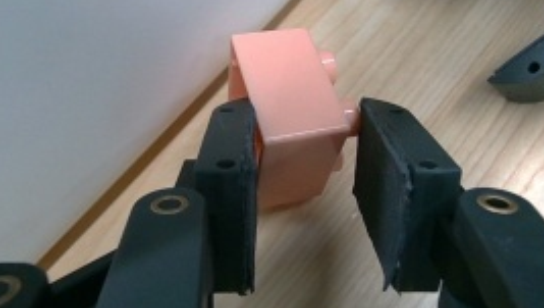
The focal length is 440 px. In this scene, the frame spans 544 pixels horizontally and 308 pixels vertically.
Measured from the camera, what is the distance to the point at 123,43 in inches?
3.80

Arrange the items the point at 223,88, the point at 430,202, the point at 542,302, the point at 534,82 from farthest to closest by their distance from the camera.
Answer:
the point at 223,88 → the point at 534,82 → the point at 430,202 → the point at 542,302

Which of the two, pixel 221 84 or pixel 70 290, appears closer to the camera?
pixel 70 290

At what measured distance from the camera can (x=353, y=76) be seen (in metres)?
0.15

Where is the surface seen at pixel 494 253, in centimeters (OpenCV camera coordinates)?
(3.2, 1.4, 6.2)

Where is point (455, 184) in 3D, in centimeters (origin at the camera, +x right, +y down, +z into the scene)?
(3.1, 0.5, 7.5)

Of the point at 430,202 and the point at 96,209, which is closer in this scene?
the point at 430,202

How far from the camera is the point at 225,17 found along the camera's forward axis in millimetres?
125

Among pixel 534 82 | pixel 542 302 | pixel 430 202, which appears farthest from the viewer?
pixel 534 82

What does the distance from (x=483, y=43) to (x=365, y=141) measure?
86mm

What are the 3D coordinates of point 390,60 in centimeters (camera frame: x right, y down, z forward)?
(4.1, -3.2, 15.1)

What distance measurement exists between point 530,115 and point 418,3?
0.06 metres

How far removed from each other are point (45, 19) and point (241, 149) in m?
0.04

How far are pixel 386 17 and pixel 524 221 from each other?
0.11 meters

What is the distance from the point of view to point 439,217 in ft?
0.26

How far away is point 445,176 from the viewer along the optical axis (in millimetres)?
75

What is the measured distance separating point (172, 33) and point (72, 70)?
2.8cm

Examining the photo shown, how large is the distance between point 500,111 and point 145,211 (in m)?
0.12

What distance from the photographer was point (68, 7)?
8.0 cm

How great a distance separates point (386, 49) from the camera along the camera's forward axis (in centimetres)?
15.3

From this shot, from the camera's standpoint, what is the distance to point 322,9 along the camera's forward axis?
165 mm

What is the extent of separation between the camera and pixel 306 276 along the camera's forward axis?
0.383ft

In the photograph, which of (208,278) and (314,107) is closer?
(208,278)
